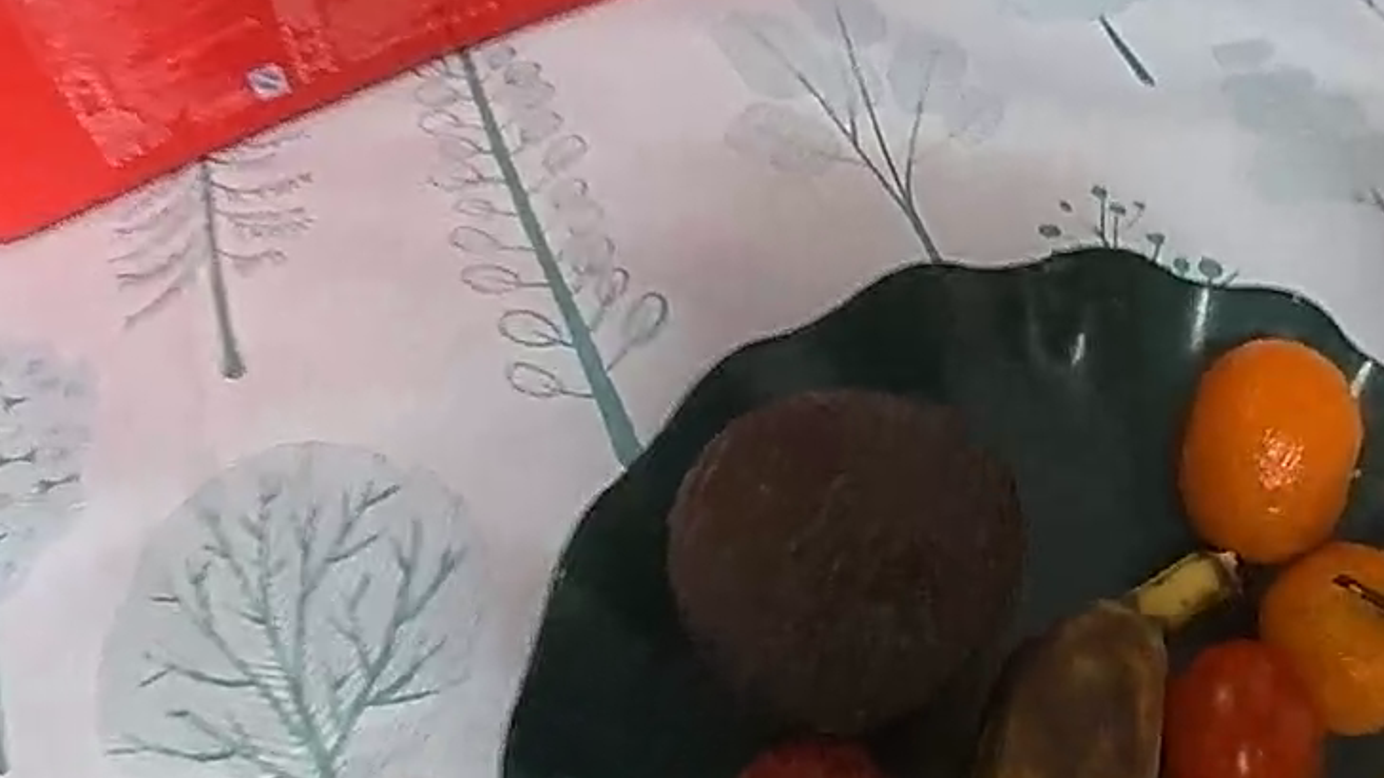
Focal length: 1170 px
Please work out how wide the dark round fruit at 841,531 is.
[A] 6 cm
[B] 3 cm
=> [A] 6 cm
Report the point-to-point distance between the tomato at 1242,729 and the dark round fruit at 841,531.
[A] 13 cm
[B] 9 cm
=> [B] 9 cm
